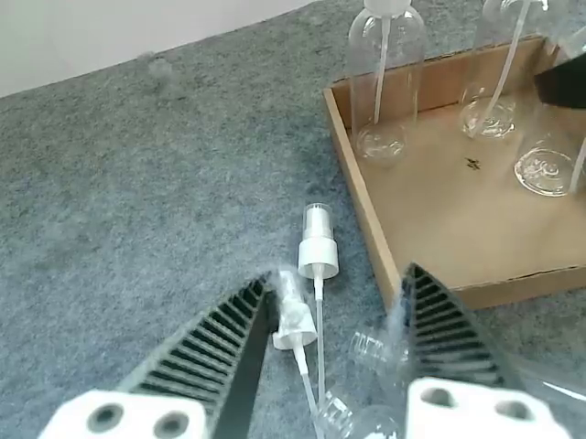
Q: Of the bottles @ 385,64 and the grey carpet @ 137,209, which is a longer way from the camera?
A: grey carpet
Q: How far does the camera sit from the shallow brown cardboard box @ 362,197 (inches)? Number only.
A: 8.6
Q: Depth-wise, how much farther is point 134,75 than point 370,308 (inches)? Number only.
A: 5.9
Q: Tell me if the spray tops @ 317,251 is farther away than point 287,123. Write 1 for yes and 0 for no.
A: 0
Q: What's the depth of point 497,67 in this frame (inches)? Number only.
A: 9.5
